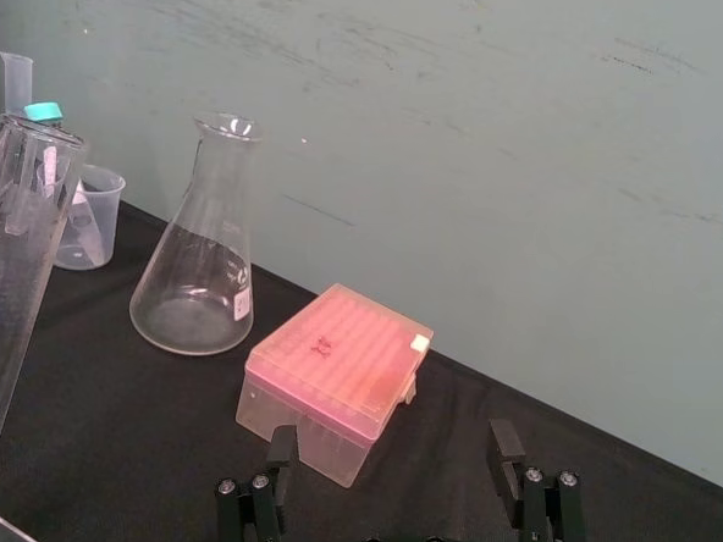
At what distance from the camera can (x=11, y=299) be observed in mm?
115

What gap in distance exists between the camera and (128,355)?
309mm

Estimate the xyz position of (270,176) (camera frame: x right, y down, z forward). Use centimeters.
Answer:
(-13.5, -14.1, 71.8)

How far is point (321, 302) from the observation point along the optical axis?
1.096 ft

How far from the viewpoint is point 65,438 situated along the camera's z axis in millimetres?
246

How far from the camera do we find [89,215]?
35.3 cm

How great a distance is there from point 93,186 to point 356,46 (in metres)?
0.383

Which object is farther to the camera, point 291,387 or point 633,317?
point 633,317

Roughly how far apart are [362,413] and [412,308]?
0.459 metres

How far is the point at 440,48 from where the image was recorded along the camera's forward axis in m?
0.581

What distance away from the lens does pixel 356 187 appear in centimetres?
67.7

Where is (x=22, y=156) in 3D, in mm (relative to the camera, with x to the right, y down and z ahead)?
(-76, -26, 107)

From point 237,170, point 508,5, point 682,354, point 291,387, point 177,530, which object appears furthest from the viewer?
point 682,354

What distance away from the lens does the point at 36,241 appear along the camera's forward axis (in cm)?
11.4

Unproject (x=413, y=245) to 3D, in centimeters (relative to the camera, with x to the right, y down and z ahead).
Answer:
(7.3, -3.5, 67.7)

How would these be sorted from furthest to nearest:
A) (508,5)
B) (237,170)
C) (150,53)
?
(150,53) → (508,5) → (237,170)

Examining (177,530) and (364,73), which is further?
(364,73)

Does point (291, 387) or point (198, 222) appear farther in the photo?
point (198, 222)

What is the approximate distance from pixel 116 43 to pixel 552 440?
2.609ft

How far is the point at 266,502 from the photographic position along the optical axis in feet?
0.466

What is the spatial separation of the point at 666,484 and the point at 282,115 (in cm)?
60.4

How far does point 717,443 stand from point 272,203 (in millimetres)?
692

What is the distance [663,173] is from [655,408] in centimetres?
31.1
